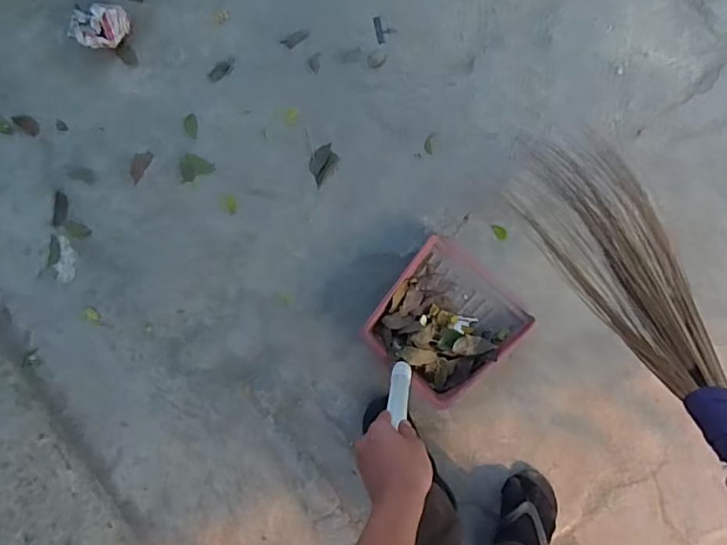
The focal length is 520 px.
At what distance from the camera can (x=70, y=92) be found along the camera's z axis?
3.837ft

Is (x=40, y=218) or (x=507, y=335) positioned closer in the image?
(x=507, y=335)

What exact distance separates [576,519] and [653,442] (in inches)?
8.49

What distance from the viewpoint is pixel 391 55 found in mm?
1091

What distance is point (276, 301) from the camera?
1109 mm

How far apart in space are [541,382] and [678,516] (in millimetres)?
367

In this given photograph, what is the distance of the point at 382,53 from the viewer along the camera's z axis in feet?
3.586

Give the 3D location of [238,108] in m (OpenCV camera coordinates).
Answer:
(-0.270, -0.354, 1.119)

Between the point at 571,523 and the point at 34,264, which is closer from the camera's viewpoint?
the point at 571,523

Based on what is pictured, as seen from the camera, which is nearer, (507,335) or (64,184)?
(507,335)

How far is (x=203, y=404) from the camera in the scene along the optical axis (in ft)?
3.732

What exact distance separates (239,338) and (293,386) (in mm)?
156

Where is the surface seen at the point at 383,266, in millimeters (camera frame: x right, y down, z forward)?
(41, -12, 1090)

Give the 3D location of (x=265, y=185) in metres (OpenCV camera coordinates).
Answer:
(-0.212, -0.187, 1.119)

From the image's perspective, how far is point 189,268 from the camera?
1.123 m

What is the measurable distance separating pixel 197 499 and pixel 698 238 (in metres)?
1.171

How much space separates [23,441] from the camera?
44.49 inches

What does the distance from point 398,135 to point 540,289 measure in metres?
0.429

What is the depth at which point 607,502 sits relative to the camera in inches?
41.18

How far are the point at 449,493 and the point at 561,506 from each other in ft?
0.726

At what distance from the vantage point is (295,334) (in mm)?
1109
